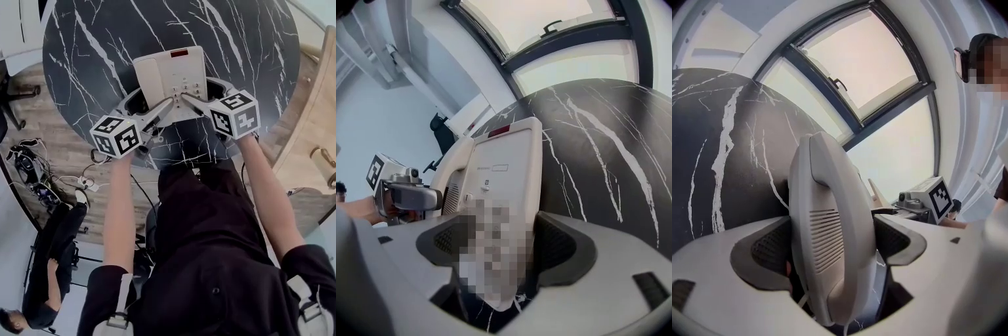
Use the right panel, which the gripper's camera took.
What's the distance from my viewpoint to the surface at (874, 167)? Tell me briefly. Roughly 1039 millimeters.
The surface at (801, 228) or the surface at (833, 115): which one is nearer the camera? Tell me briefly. The surface at (801, 228) sits closer.
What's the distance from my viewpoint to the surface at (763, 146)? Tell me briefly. It's roughly 119 millimeters from the lens.
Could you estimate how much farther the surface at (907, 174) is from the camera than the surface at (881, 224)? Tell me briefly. Roughly 1095 millimeters.
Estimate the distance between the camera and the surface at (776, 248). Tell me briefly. 66 millimeters, roughly.
